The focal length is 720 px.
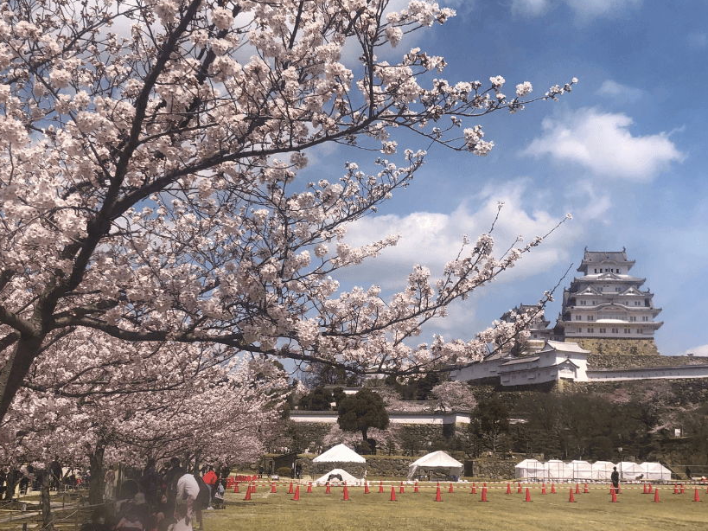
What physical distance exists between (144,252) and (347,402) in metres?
67.9

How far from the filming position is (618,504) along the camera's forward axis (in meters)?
29.3

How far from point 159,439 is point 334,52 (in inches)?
886

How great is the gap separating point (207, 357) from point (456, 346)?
552 centimetres

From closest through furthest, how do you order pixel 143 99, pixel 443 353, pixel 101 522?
pixel 143 99 < pixel 443 353 < pixel 101 522

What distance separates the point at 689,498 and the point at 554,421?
3280 centimetres

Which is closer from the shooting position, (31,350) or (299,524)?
(31,350)

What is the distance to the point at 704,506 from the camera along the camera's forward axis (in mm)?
28622

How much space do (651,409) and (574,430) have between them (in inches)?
439

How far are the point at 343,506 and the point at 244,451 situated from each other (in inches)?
791

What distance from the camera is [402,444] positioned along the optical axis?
75.2m

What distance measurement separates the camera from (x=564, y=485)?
49.1 m

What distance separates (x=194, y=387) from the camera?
16589 millimetres

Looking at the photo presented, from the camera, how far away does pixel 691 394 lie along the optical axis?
72.6 m

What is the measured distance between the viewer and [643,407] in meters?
69.0

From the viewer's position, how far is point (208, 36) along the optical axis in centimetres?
526

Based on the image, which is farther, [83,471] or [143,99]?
[83,471]

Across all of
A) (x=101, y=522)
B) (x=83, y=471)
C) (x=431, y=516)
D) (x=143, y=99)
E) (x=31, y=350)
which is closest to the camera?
(x=143, y=99)

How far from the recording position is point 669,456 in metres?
61.1

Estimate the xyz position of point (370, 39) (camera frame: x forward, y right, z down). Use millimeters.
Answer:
(5086, 123, -1574)

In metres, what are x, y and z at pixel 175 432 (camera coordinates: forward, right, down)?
(25.40, -6.11, 5.80)

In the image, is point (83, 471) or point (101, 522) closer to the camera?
point (101, 522)

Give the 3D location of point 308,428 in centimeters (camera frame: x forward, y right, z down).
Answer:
(7692, -479, 1739)
